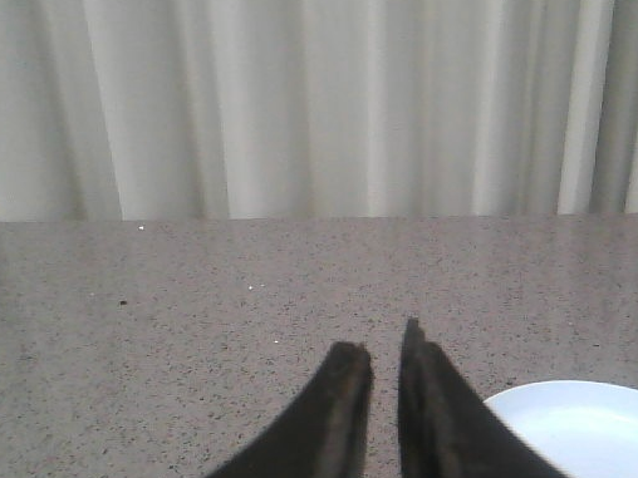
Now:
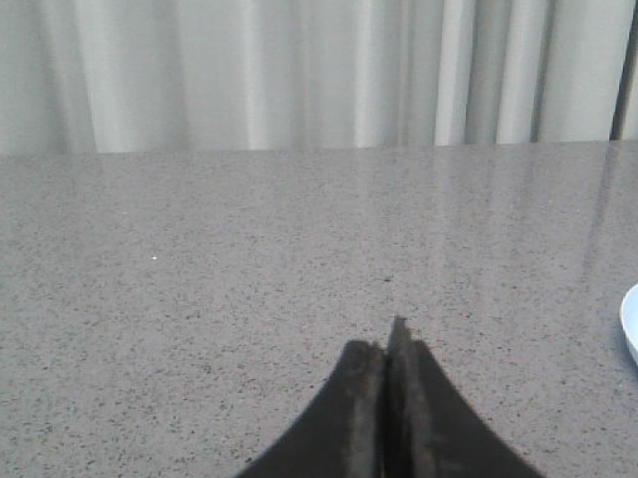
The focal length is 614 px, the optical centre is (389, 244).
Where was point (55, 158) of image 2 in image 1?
[191, 223]
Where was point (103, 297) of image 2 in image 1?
[228, 384]
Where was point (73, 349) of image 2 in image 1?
[198, 443]
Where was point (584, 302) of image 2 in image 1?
out of view
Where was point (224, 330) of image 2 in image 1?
hidden
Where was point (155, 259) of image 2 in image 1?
[276, 341]
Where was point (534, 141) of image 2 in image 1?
out of view
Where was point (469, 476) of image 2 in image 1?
on the gripper
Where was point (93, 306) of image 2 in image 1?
[218, 394]
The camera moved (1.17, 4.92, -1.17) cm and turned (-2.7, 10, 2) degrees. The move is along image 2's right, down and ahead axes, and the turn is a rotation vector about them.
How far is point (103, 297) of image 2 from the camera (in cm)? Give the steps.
In image 1: (228, 384)
Lens distortion: small
Corrected for the turn = (228, 384) rotated by (2.7, -10, -2) degrees = (114, 369)
Parallax in y = 369 − 297 = 72 px
Pixels from centre = 369 − 244 = 125 px
Depth = (focal length × move down − pixels from centre × move ahead) / parallax = (614 × 4.92 − 125 × (-1.17)) / 72 = (3020.88 − (-146.25)) / 72 = 3167.13 / 72 = 44.0 cm
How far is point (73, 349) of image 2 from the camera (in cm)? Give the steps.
In image 1: (198, 443)
Lens distortion: small
Corrected for the turn = (198, 443) rotated by (2.7, -10, -2) degrees = (84, 433)
Parallax in y = 433 − 349 = 84 px
Pixels from centre = 433 − 244 = 189 px
Depth = (focal length × move down − pixels from centre × move ahead) / parallax = (614 × 4.92 − 189 × (-1.17)) / 84 = (3020.88 − (-221.13)) / 84 = 3242.01 / 84 = 38.6 cm
